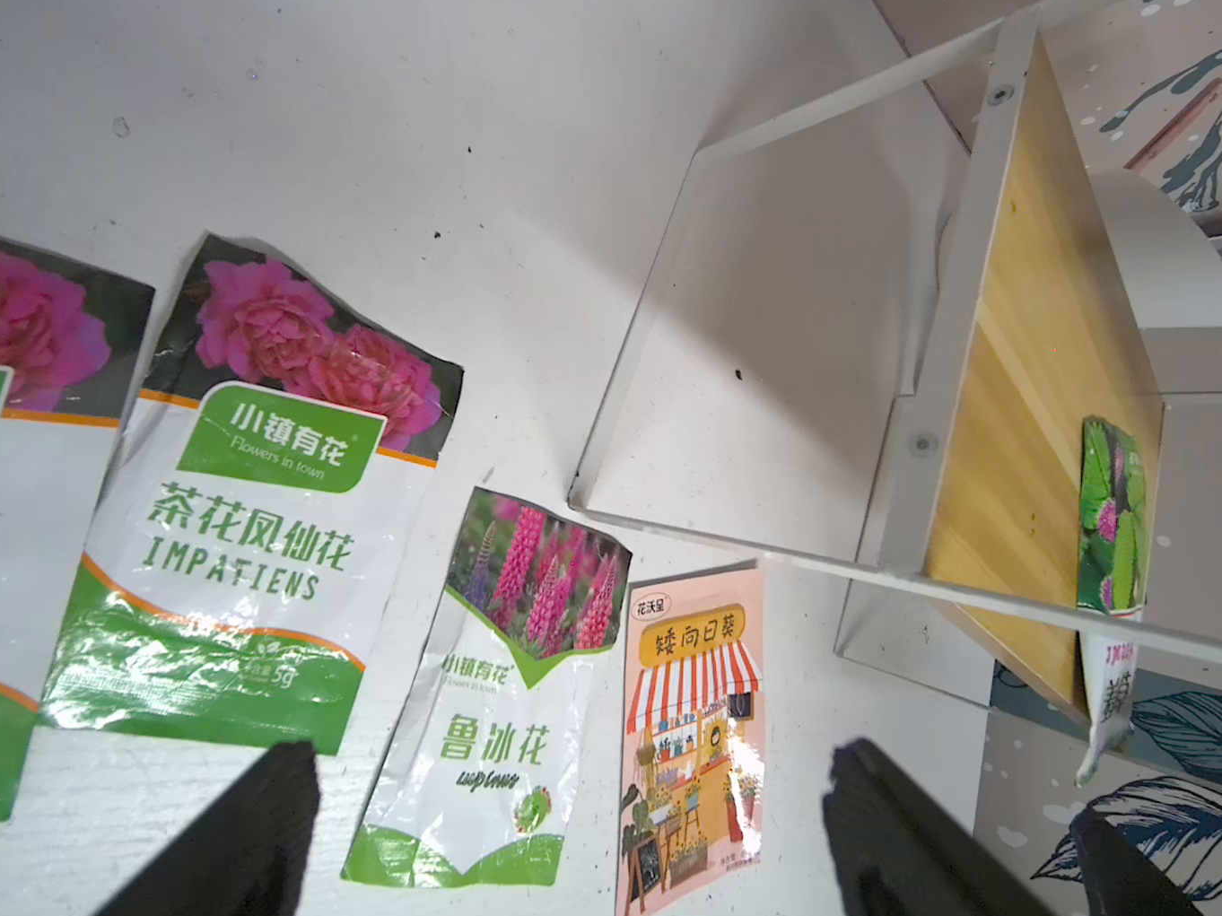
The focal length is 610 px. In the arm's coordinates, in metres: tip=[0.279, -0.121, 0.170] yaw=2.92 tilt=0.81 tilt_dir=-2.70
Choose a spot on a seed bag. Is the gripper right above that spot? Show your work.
Seed bag: pixel (292, 414)
Where the gripper would land: (295, 570)
Error right in the image ≈ -0.001 m
Error up in the image ≈ 0.052 m
Image right, in the arm's axes = (cos(yaw), sin(yaw)) = (cos(2.92), sin(2.92)) = (-0.976, 0.220)
Image up, in the arm's axes = (-sin(yaw), cos(yaw)) = (-0.220, -0.976)
Move = error right × image right + error up × image up = -0.001 × (-0.976, 0.220) + 0.052 × (-0.220, -0.976) = (-0.010, -0.051) m
Target = tip + move = (0.279, -0.121) + (-0.010, -0.051) = (0.269, -0.172) m
Distance to move = √((-0.010)² + (-0.051)²) = 0.052 m
Lined up (within 0.02 m)? 0.052 ≥ 0.02, so no
